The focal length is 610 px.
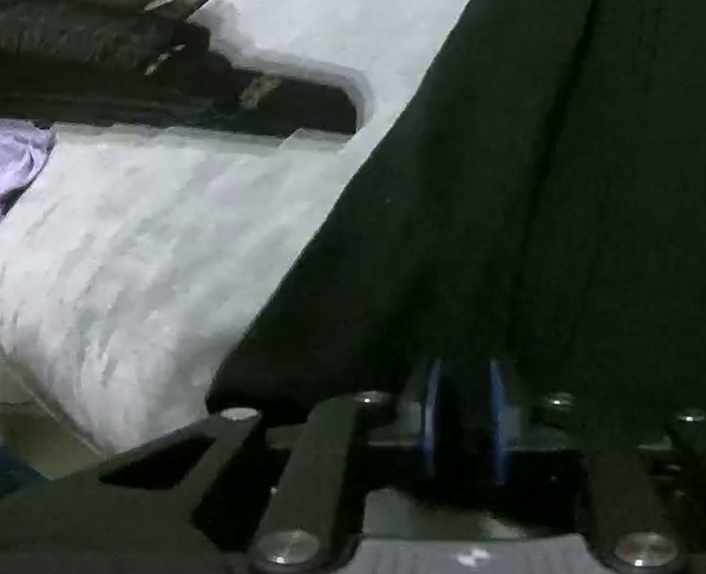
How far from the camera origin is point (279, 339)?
0.17 metres

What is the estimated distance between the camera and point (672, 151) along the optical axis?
0.606ft

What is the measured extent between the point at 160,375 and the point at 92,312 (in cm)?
8.1

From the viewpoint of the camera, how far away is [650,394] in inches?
5.37

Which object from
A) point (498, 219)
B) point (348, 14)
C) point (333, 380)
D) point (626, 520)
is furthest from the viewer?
point (348, 14)

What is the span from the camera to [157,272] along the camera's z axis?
0.28 metres

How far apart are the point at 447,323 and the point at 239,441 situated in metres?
0.09

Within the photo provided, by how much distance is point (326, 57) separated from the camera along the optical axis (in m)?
0.38

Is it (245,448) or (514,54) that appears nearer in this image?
(245,448)

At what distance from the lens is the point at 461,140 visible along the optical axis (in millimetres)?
237

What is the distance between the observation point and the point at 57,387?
0.26m

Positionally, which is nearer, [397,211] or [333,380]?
[333,380]

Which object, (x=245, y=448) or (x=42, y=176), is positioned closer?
(x=245, y=448)

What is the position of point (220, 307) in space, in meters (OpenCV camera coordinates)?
(-0.054, 0.009, 0.242)

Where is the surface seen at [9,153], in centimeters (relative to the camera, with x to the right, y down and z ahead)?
(-32.0, -10.9, 48.0)

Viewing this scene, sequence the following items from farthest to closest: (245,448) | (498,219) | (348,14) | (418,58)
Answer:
(348,14), (418,58), (498,219), (245,448)

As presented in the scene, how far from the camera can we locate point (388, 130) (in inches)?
10.73

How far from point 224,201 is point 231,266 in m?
0.06

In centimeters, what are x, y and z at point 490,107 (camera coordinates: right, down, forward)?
(5.7, -7.5, 24.2)

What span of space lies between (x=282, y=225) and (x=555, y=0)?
0.19 meters

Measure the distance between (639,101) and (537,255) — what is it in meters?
0.09

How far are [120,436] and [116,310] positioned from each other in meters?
0.08

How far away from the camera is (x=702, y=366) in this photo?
134 mm
